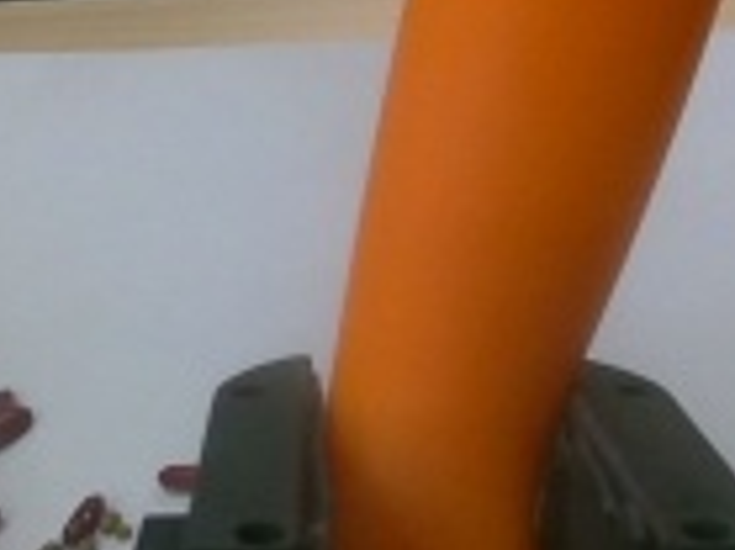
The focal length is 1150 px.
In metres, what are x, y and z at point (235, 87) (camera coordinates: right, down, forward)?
(-0.050, -0.070, 0.443)

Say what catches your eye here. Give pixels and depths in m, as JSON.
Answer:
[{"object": "handle", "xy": [531, 235], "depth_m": 0.078}]

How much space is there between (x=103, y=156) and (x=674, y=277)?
23.2cm

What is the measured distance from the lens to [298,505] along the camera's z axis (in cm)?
7.7

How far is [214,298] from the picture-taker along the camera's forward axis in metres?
0.337

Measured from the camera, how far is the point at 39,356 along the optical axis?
1.113 feet

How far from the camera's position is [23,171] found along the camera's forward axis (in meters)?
0.443

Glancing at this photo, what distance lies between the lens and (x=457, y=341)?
7.9 centimetres

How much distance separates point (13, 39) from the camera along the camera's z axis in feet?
2.031

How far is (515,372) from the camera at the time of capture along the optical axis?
0.262 ft

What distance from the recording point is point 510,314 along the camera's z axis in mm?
79

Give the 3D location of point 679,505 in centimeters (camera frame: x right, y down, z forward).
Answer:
(2.0, 1.5, 7.4)

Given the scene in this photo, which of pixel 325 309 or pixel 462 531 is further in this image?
pixel 325 309

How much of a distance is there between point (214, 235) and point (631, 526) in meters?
0.300

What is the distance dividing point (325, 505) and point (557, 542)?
19 mm

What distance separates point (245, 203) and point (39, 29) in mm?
304

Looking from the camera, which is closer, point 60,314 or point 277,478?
point 277,478
